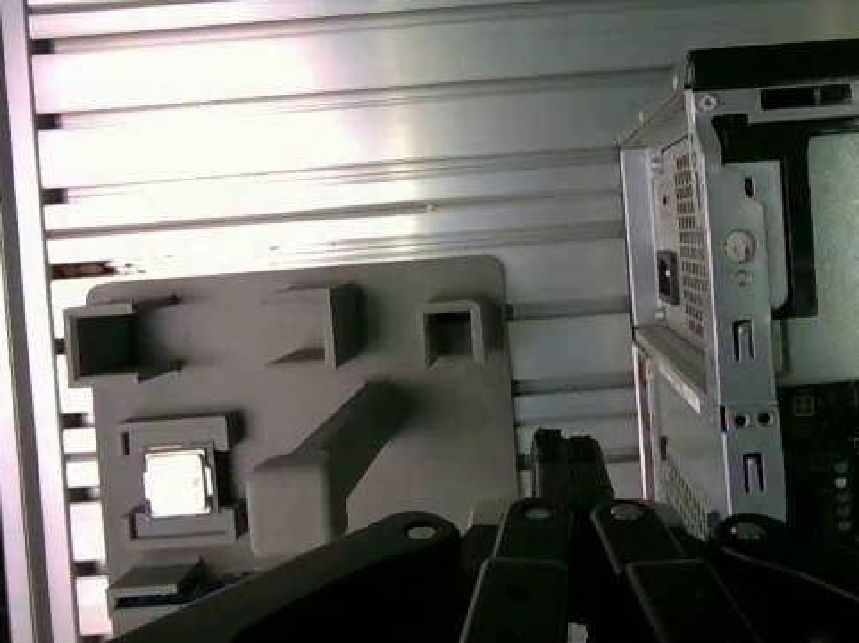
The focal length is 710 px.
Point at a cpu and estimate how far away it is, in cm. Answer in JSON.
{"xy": [177, 483], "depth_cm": 35.5}
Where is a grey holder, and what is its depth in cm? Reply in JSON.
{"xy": [381, 336], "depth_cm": 36.8}
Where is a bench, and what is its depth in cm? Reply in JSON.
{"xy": [324, 11], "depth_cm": 37.1}
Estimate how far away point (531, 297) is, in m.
0.373
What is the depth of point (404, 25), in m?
0.371
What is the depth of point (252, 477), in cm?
22.9
